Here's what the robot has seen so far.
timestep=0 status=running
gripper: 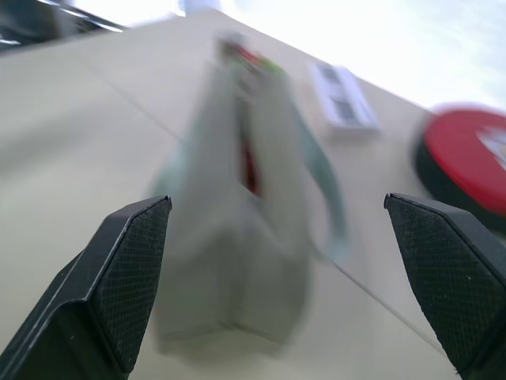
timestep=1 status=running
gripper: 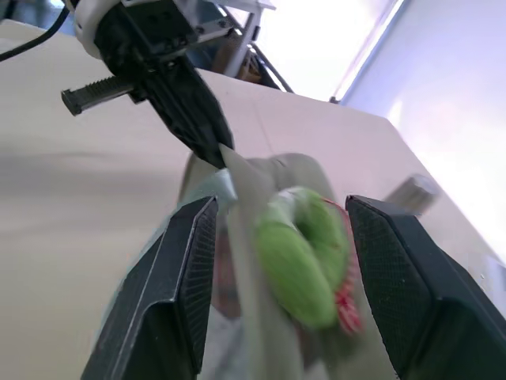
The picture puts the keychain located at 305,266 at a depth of 14.1 cm.
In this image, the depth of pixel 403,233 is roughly 7.0 cm.
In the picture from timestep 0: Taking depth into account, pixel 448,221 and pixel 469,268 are 1.2 cm apart.
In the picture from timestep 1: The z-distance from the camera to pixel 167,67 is 18.9 cm.
